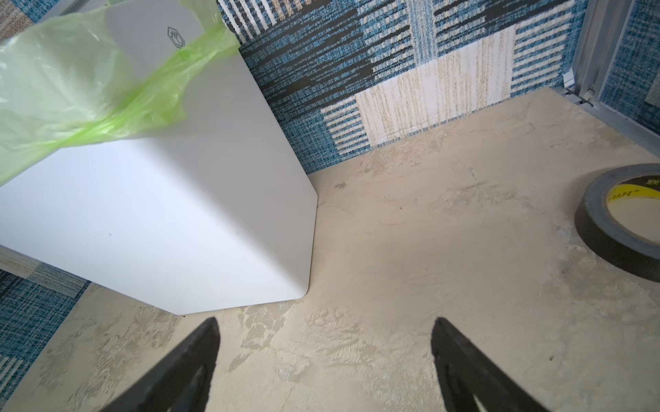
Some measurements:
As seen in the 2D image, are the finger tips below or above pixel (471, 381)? Above.
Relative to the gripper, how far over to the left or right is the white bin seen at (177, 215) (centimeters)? Left 12.4 cm.
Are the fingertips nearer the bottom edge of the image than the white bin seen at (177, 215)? Yes.
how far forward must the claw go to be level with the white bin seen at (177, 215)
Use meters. 0.111 m.
